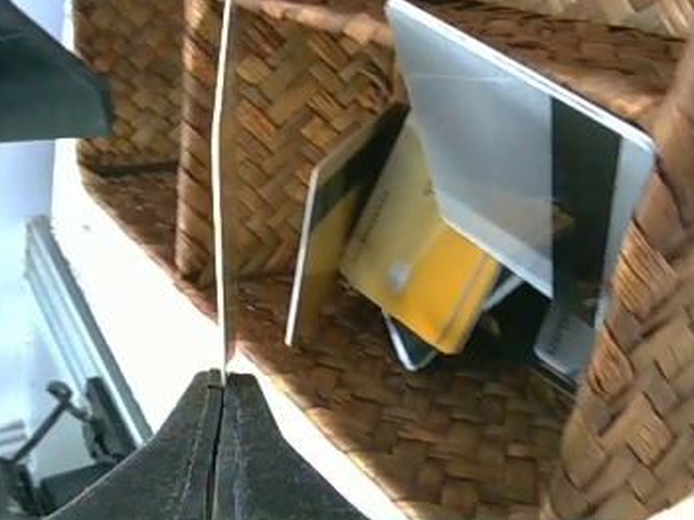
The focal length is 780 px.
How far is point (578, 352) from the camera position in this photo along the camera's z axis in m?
0.219

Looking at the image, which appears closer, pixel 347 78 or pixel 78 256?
pixel 347 78

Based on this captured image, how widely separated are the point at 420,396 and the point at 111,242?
1.215ft

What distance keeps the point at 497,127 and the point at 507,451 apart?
85 millimetres

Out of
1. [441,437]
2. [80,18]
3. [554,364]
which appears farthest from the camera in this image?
[80,18]

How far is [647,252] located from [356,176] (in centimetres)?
13.5

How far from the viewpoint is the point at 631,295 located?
123mm

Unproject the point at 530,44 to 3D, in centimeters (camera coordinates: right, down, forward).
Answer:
(3.5, -4.2, 15.6)

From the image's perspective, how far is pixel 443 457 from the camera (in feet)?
0.615

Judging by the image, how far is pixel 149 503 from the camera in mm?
82

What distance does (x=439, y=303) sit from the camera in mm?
217

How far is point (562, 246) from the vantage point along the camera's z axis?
0.164 meters

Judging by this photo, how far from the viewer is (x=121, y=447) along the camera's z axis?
55.6 cm

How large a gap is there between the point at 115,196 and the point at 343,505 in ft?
0.839

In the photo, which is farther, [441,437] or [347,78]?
[347,78]

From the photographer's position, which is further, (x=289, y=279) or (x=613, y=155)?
(x=289, y=279)

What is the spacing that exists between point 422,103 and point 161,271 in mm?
133

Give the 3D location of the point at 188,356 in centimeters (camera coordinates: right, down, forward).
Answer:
(-9.4, 5.8, 45.4)

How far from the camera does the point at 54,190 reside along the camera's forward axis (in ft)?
2.058

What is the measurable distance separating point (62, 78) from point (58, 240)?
45.9cm

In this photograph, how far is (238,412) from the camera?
117 mm

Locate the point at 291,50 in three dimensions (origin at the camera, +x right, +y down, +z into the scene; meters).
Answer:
(-0.018, -0.066, 0.247)

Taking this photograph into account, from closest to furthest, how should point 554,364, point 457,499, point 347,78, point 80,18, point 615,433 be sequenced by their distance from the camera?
point 615,433 < point 457,499 < point 554,364 < point 347,78 < point 80,18
